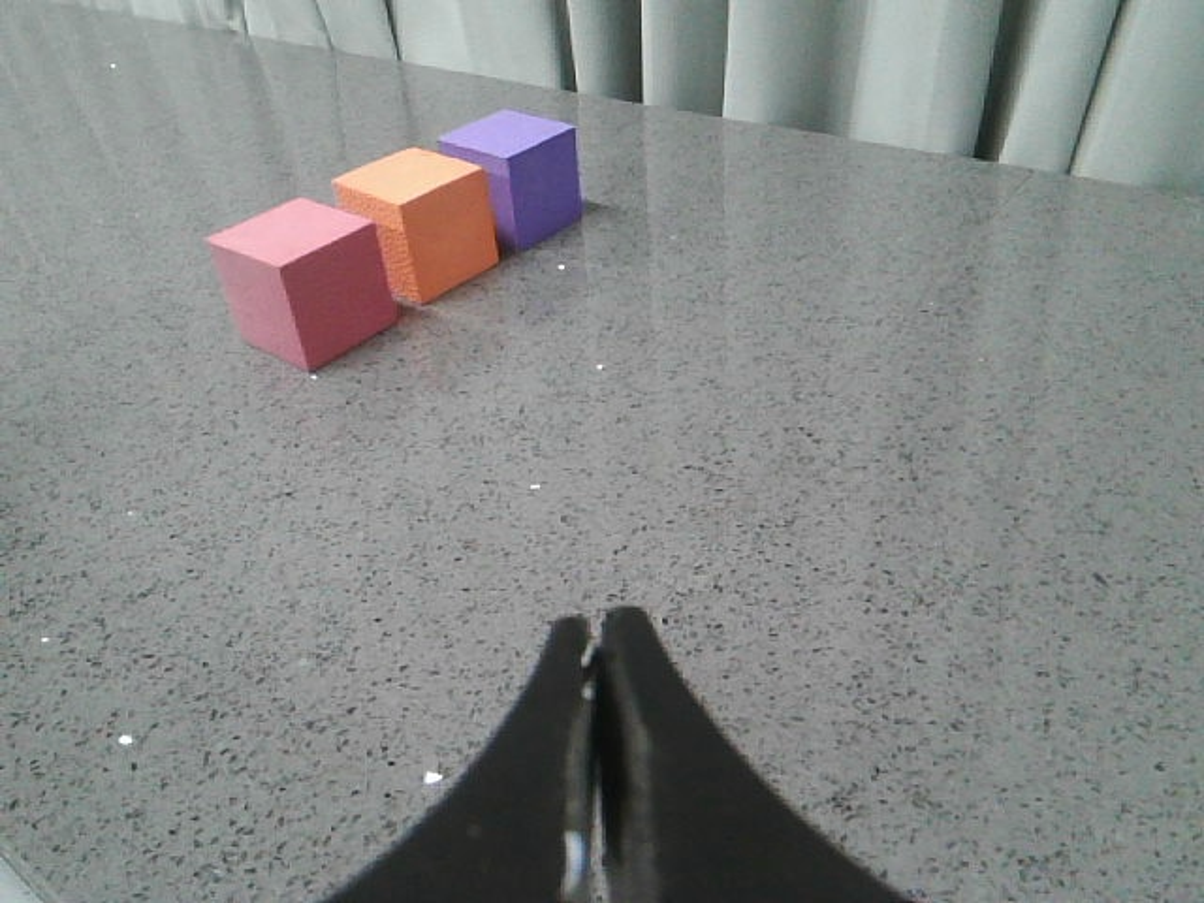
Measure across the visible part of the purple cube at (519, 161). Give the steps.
Real span ≈ 8.2 cm
Edge pixels: (493, 113), (558, 230)
Span in pixels = sqrt((558 - 493)^2 + (230 - 113)^2) = 134 px
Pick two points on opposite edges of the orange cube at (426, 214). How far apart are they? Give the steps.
Real span ≈ 8.2 cm
Edge pixels: (393, 155), (464, 281)
Span in pixels = sqrt((464 - 393)^2 + (281 - 155)^2) = 145 px
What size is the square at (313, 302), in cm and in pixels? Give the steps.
Real span ≈ 8.5 cm
Edge pixels: (280, 206), (333, 359)
Span in pixels = sqrt((333 - 280)^2 + (359 - 206)^2) = 162 px
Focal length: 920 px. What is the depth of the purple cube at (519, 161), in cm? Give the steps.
Distance from the camera = focal length * real span / span in pixels = 920 * 8.2 / 134 = 56.3 cm
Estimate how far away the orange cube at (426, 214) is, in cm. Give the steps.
Distance from the camera = focal length * real span / span in pixels = 920 * 8.2 / 145 = 52.0 cm
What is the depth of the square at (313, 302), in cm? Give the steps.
Distance from the camera = focal length * real span / span in pixels = 920 * 8.5 / 162 = 48.3 cm
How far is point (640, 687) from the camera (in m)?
0.093
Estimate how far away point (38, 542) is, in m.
0.380
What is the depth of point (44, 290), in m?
0.560
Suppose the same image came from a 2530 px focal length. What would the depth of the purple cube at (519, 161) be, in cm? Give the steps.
Distance from the camera = focal length * real span / span in pixels = 2530 * 8.2 / 134 = 154.8 cm
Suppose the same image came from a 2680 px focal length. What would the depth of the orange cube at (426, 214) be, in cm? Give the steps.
Distance from the camera = focal length * real span / span in pixels = 2680 * 8.2 / 145 = 151.6 cm
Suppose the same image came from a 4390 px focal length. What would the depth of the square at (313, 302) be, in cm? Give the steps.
Distance from the camera = focal length * real span / span in pixels = 4390 * 8.5 / 162 = 230.3 cm
